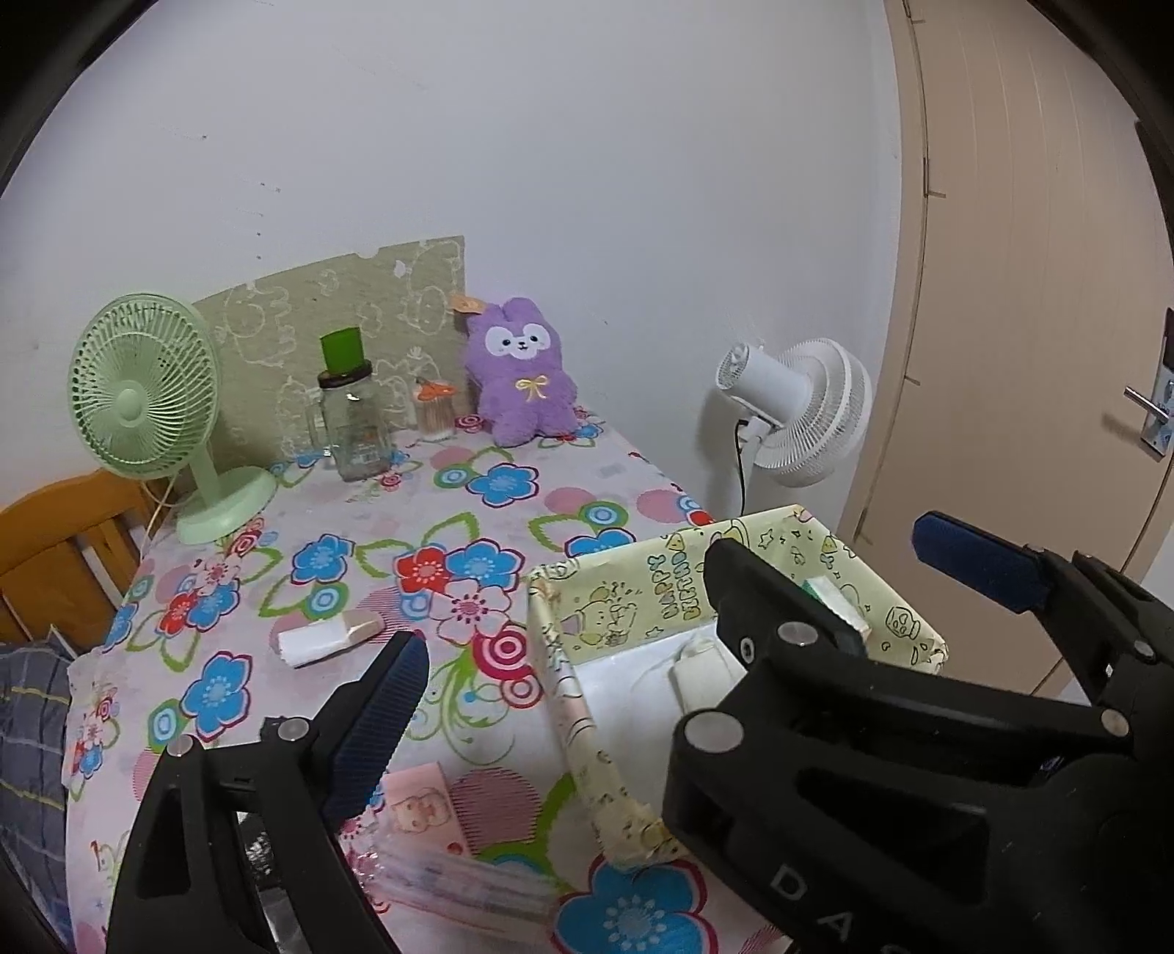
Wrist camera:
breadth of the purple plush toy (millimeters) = 121
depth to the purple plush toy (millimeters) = 574
